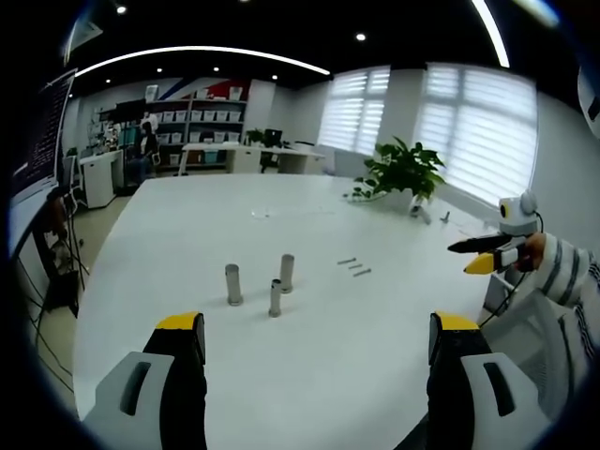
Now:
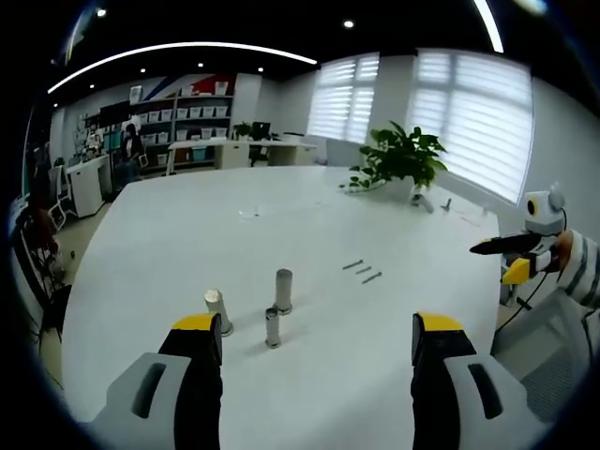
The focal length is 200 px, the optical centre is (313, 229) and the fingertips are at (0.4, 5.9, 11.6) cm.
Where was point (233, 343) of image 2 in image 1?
[241, 312]
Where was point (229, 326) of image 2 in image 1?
[239, 298]
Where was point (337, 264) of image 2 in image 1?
[332, 260]
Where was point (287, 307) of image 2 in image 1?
[288, 287]
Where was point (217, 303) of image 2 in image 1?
[233, 274]
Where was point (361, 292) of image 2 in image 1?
[351, 284]
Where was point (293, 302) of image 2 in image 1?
[293, 283]
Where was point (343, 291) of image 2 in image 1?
[335, 281]
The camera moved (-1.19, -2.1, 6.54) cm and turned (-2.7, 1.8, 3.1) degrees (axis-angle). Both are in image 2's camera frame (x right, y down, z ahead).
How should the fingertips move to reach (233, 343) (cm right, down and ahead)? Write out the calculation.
In image 1: (241, 312)
Lens distortion: too large to triangulate
Estimated depth: about 19.3 cm
Right of the camera: about -9.4 cm
Down from the camera: about 13.4 cm
Offset = (right, down, depth) - fingertips = (-9.4, 13.4, 19.3) - (0.4, 5.9, 11.6) = (-9.8, 7.5, 7.7) cm
Between the fingers? no
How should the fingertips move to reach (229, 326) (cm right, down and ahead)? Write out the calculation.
In image 1: (239, 298)
Lens distortion: too large to triangulate
Estimated depth: about 20.6 cm
Right of the camera: about -10.3 cm
Down from the camera: about 11.8 cm
Offset = (right, down, depth) - fingertips = (-10.3, 11.8, 20.6) - (0.4, 5.9, 11.6) = (-10.7, 5.9, 9.0) cm
Between the fingers? no
